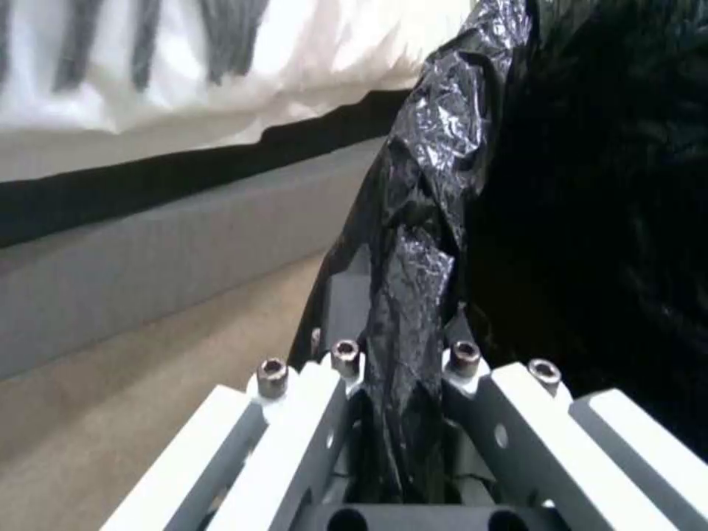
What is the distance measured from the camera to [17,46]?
0.790 ft

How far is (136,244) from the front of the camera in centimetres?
43.6

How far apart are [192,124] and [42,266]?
186mm

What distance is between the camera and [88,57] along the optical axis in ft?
0.904

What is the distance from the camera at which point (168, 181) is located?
1.430ft

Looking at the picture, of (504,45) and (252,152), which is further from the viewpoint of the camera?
(252,152)

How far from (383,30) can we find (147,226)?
43.4 cm

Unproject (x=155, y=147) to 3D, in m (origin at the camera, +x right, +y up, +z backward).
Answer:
(-0.206, 0.092, -0.366)

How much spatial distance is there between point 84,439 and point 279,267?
1.244 ft

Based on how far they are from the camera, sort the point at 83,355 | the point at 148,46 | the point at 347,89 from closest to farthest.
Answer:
the point at 148,46
the point at 83,355
the point at 347,89

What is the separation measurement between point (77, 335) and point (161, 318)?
0.435 feet

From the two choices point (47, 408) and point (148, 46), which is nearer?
point (148, 46)

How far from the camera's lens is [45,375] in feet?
1.493

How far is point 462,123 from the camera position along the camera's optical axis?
12.8 cm

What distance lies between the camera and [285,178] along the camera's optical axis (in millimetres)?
615

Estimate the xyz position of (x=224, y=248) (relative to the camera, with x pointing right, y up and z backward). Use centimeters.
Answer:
(-20.7, 2.2, -56.4)

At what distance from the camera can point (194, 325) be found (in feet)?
1.928

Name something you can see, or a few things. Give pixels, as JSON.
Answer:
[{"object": "grip", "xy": [483, 414]}]
